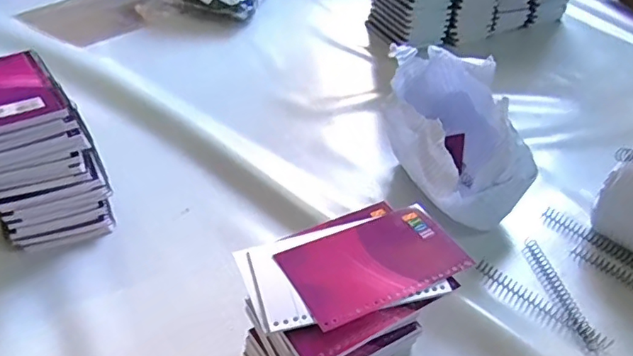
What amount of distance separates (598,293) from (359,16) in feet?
2.54

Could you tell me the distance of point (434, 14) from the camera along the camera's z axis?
99.2cm

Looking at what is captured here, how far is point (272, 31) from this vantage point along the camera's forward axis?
1.07 m

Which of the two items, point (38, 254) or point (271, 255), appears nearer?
point (271, 255)

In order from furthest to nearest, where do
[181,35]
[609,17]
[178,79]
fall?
[609,17]
[181,35]
[178,79]

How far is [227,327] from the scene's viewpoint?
50.2 cm

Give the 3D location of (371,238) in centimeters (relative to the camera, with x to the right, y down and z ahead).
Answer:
(4.4, 4.8, 41.7)

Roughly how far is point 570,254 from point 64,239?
55.0 centimetres

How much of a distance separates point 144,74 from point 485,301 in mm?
648

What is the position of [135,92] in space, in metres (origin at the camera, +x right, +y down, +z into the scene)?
(-0.250, -0.115, 0.837)

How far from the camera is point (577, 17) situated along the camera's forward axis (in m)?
1.18

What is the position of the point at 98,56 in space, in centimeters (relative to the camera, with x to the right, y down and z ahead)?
(-33.4, -18.4, 94.2)

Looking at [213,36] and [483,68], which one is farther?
[213,36]

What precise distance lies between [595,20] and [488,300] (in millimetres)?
914

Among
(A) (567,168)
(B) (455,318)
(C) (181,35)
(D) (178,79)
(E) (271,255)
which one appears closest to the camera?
(E) (271,255)

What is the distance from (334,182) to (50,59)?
480 mm

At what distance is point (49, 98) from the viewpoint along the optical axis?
0.55m

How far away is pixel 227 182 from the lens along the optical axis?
2.204 feet

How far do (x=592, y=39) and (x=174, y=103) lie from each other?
809 mm

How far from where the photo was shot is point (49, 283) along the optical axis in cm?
55.3

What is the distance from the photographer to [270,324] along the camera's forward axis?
13.96 inches

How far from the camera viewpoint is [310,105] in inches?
32.56
